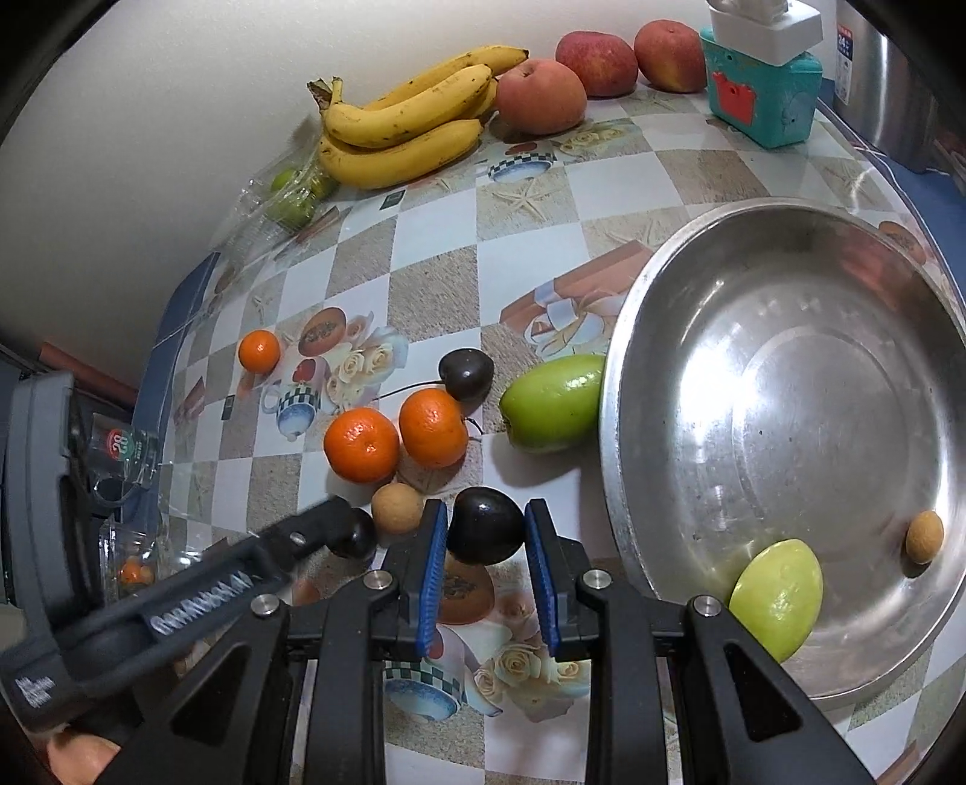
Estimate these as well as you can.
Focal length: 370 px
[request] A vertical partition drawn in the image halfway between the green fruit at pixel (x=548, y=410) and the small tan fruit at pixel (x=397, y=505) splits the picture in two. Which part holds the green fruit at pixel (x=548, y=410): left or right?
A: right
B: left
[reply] A
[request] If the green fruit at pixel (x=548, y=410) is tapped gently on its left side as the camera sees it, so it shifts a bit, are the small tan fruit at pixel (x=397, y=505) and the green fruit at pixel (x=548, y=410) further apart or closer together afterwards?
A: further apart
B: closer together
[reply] A
